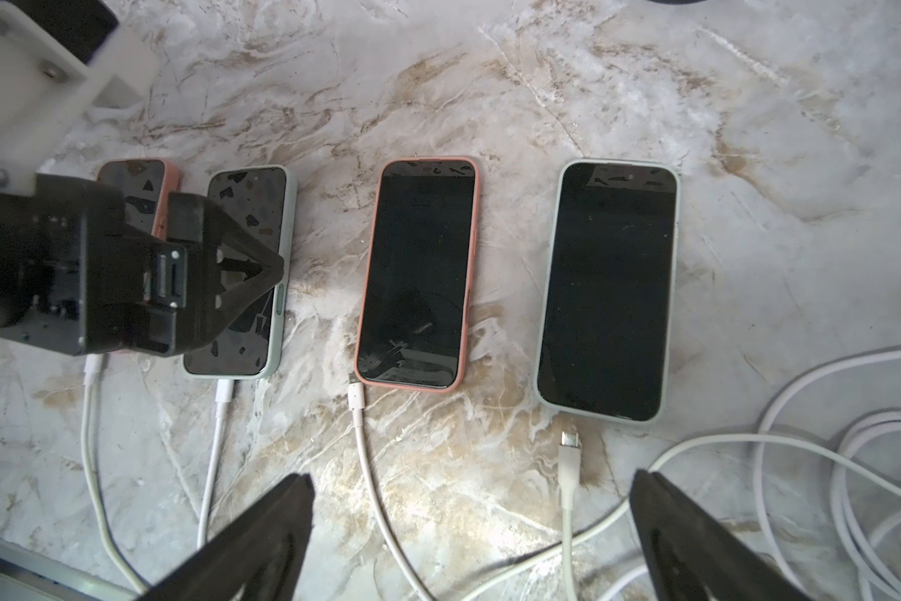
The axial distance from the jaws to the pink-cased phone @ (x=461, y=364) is 109 mm.
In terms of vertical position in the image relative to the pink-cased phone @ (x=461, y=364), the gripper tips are further down.
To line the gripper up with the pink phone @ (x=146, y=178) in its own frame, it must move 45 mm up.
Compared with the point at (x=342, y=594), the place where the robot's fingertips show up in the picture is higher.
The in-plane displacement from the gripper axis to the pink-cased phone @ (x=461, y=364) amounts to 11 mm left and 42 mm down.
